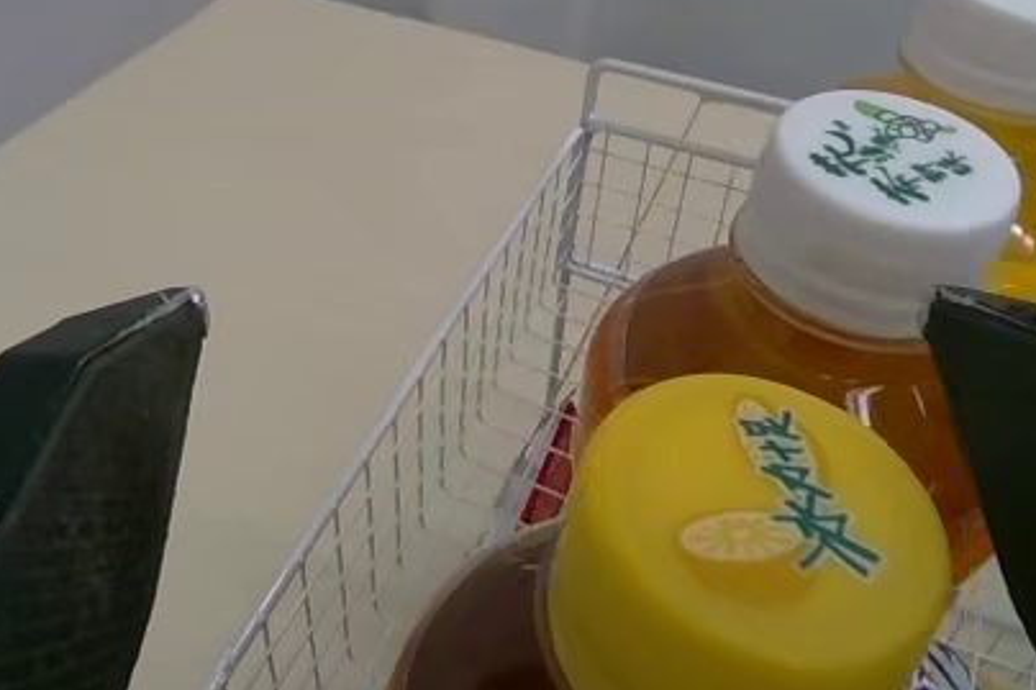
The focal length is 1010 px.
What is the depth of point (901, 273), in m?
0.115
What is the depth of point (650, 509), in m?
0.074
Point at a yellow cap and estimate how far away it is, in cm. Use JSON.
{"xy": [747, 593], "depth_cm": 7.0}
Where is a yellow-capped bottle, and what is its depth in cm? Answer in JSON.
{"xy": [685, 657], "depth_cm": 7.0}
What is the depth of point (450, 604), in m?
0.105
